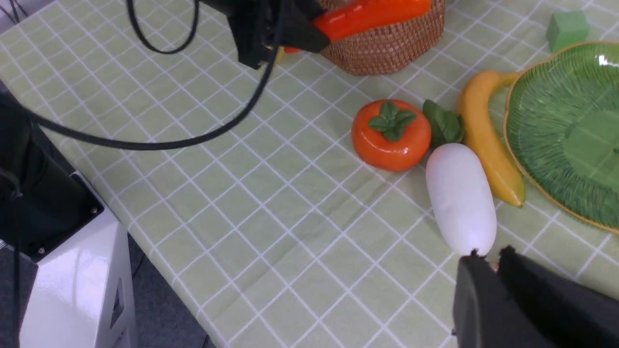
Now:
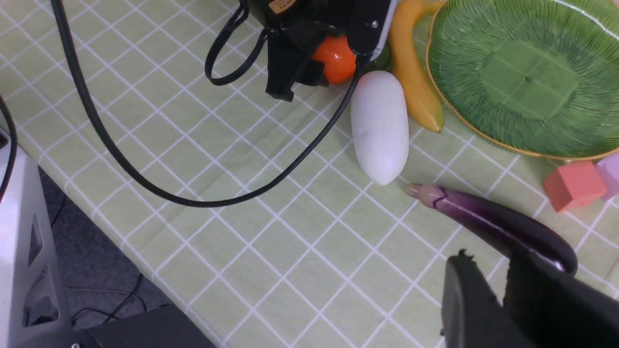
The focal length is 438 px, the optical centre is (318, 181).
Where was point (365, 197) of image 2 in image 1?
[441, 274]
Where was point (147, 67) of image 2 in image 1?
[231, 141]
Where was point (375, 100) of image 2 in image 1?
[450, 175]
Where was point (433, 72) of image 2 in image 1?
[511, 145]
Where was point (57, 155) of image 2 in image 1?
[145, 222]
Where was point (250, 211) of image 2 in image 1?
[321, 285]
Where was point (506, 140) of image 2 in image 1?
[596, 217]
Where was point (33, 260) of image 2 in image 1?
[115, 322]
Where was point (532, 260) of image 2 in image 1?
on the gripper
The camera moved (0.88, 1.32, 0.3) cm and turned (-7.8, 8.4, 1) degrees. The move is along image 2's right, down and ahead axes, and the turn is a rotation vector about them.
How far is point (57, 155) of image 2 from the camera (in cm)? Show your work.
In image 1: (145, 222)
Lens distortion: small
Without the rotation = (145, 222) rotated by (7.8, -8.4, -1) degrees = (67, 167)
Shift in y = 167 − 155 = 12 px
Pixels from centre = 167 − 181 = -14 px
Depth = (focal length × move down − pixels from centre × move ahead) ÷ shift = (438 × 1.32 − (-14) × 0.3) ÷ 12 = (578.16 − (-4.2)) ÷ 12 = 582.36 ÷ 12 = 48.5 cm
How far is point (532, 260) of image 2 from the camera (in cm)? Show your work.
In image 1: it moves with the camera, so can't triangulate
Depth by eye ≈ 10.2 cm
